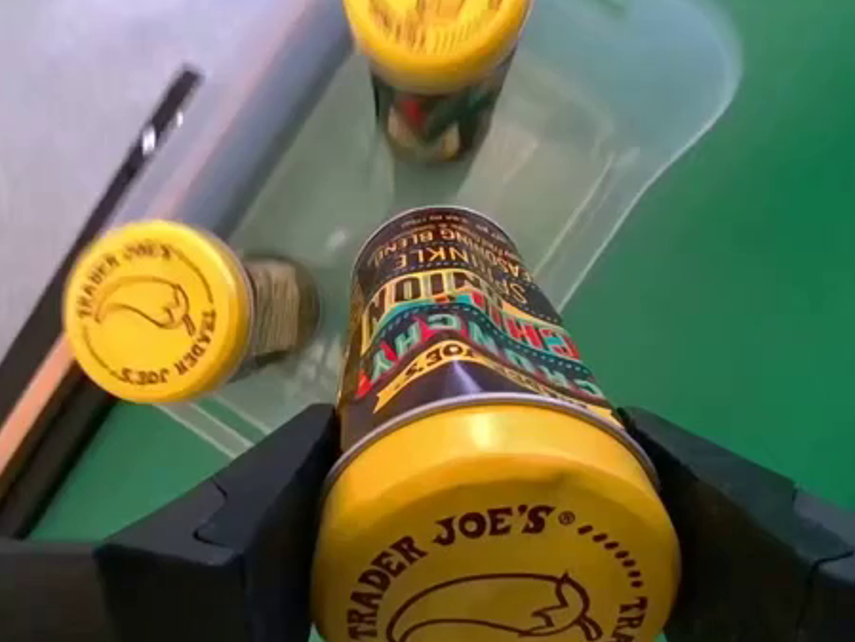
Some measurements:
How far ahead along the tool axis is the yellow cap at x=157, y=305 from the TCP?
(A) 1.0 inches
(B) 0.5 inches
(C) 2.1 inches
(C) 2.1 inches
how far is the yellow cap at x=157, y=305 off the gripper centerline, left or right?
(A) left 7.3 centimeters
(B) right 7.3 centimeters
(A) left 7.3 centimeters
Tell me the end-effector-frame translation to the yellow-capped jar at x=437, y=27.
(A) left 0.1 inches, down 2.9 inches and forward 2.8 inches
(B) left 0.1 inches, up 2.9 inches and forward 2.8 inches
(B) left 0.1 inches, up 2.9 inches and forward 2.8 inches
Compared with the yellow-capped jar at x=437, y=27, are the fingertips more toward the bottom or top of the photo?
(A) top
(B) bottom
(B) bottom
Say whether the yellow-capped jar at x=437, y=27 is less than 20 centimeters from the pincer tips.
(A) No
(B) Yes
(B) Yes
